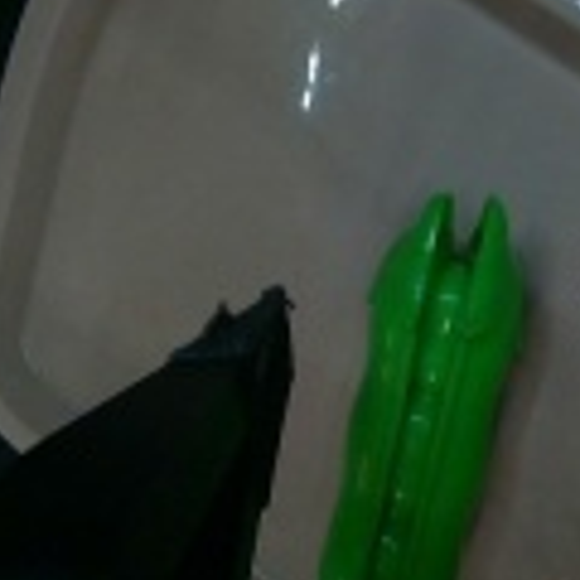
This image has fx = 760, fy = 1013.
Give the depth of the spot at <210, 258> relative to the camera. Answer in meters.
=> About 0.217 m from the camera.
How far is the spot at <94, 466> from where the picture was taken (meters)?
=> Its depth is about 0.092 m.
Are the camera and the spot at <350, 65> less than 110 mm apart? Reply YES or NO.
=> NO
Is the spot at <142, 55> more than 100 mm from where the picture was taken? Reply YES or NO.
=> YES
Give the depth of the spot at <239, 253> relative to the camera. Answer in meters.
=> Looks like 0.213 m.
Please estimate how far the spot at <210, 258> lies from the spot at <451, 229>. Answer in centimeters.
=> Roughly 7.5 cm.
